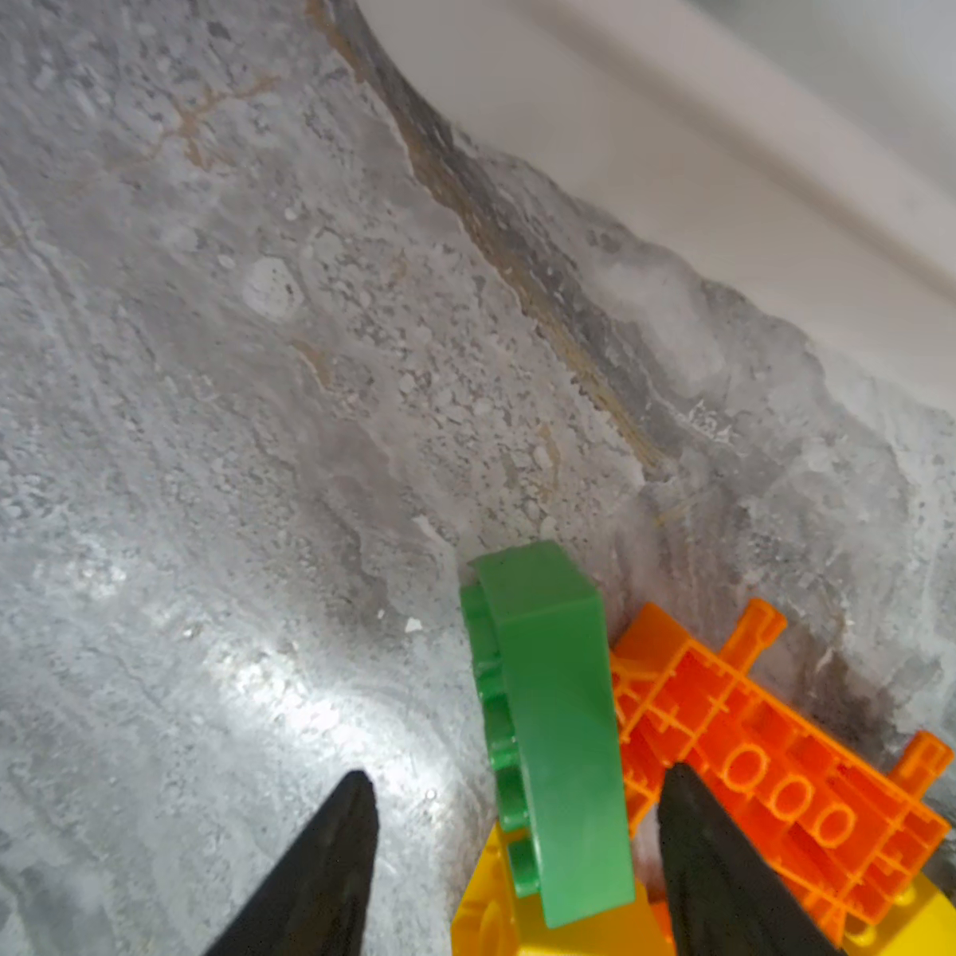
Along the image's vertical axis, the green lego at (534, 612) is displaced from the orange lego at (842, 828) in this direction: up.
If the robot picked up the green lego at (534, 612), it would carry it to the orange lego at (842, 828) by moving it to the right in the frame.
